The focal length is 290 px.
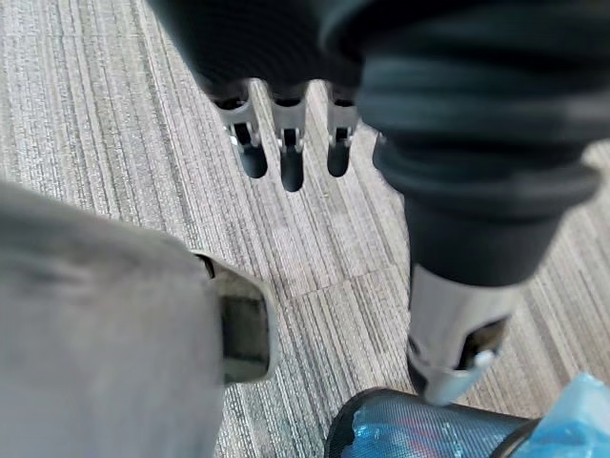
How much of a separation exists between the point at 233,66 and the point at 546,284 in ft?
2.550

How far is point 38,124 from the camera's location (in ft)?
1.169

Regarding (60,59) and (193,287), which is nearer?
(193,287)

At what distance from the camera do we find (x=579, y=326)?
0.628m

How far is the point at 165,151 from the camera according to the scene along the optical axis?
15.89 inches

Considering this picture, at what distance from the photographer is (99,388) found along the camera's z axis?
10.5 cm

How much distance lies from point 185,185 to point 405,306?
383 mm

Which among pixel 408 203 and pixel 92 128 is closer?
pixel 408 203

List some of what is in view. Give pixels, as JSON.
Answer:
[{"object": "small black mesh bin", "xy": [412, 426]}]

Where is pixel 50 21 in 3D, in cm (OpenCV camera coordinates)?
(-37.6, -30.8, 40.1)

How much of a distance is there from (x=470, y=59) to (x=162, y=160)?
0.432m

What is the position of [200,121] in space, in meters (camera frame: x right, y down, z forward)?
(-0.172, -0.176, 0.437)

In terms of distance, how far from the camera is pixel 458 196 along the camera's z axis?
5.0cm

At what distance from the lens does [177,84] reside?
44.3cm

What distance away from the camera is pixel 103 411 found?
0.105 metres

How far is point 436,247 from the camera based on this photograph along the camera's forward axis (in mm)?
59

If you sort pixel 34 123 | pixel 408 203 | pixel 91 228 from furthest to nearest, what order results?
1. pixel 34 123
2. pixel 91 228
3. pixel 408 203
